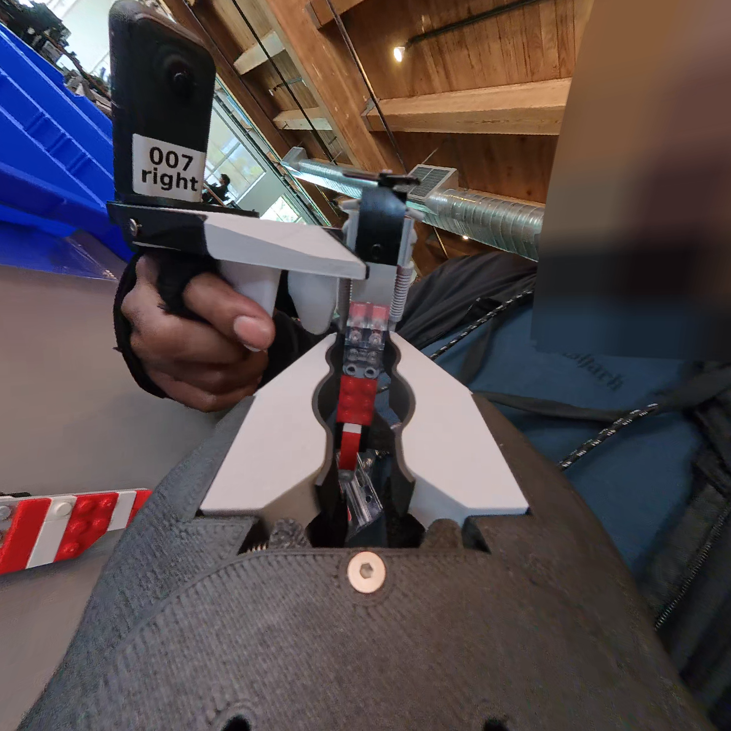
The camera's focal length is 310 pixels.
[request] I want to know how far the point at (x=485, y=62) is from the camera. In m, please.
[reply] 2.759 meters or so.
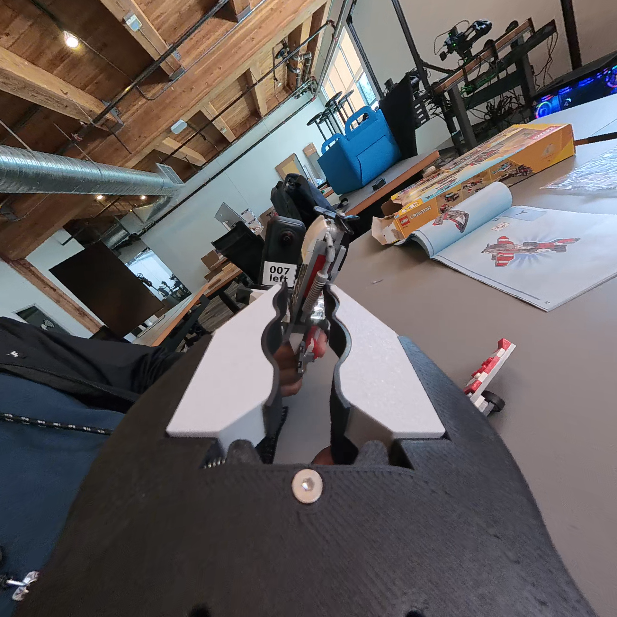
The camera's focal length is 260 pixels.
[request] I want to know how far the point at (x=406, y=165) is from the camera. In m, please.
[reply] 1.195 meters or so.
